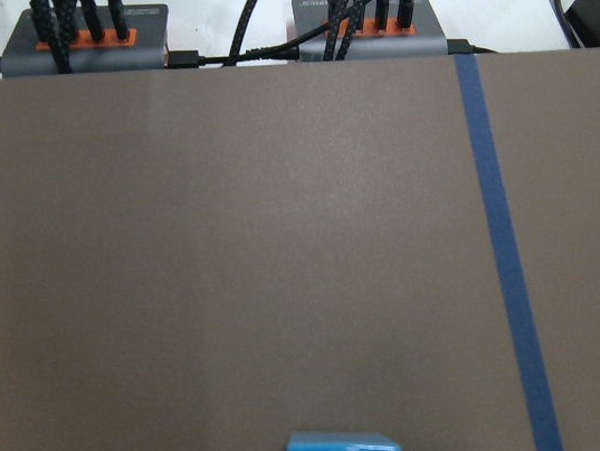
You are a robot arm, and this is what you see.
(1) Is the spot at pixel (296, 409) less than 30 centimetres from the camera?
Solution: yes
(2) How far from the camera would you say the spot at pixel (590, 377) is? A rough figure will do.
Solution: about 19 centimetres
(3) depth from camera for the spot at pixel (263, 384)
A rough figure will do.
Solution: about 18 centimetres
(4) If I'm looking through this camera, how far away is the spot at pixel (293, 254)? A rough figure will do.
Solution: about 19 centimetres
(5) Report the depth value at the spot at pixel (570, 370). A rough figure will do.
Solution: about 19 centimetres
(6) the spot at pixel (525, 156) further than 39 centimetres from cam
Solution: no
